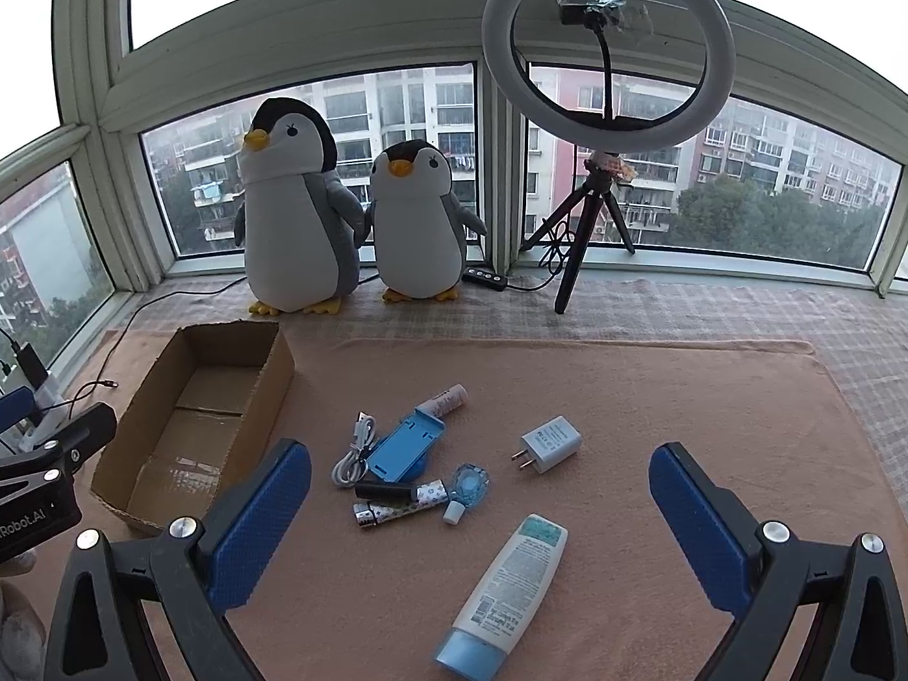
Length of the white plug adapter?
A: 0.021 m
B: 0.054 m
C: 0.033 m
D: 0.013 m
B
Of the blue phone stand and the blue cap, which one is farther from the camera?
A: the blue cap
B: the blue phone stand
B
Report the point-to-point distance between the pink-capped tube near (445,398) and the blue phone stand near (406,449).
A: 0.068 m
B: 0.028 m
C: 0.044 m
A
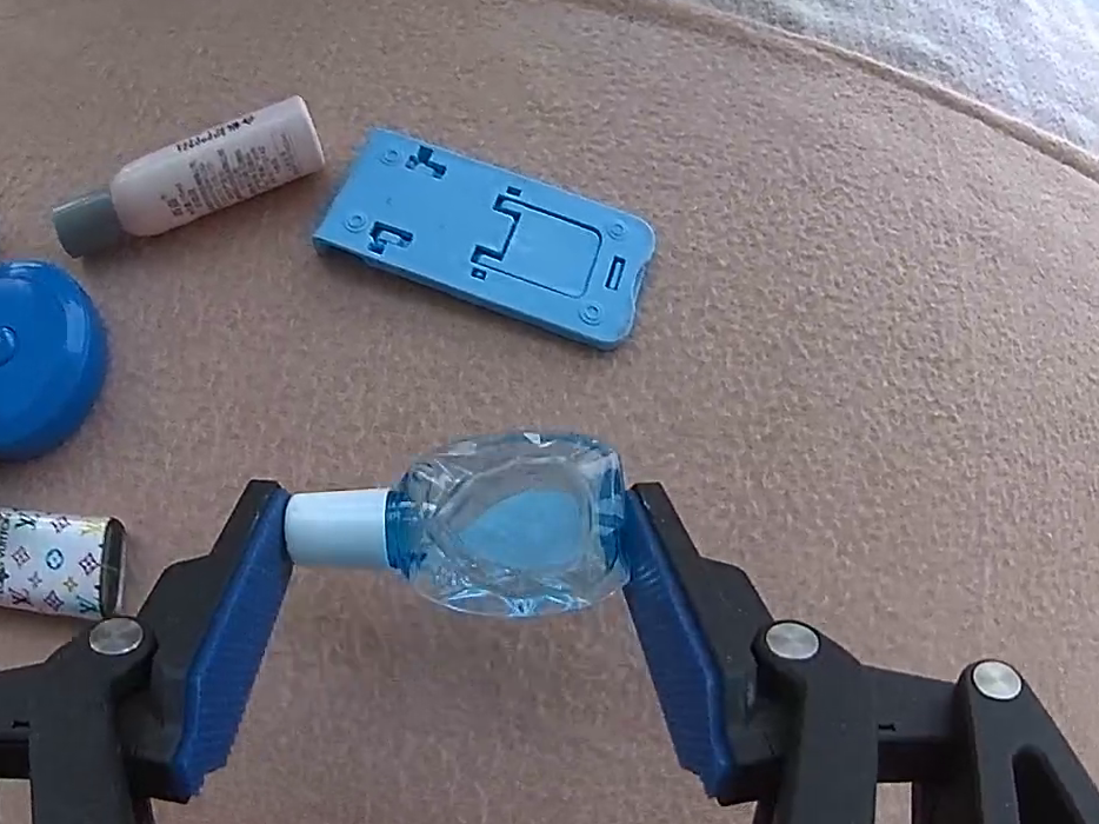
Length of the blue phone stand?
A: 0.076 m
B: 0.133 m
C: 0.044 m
A
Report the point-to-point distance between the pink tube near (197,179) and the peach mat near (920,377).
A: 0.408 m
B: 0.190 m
B
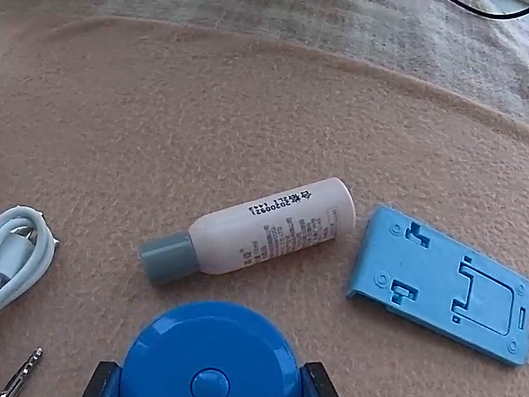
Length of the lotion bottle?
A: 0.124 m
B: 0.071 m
B
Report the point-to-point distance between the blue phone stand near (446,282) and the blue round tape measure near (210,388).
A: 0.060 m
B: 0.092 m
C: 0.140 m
B
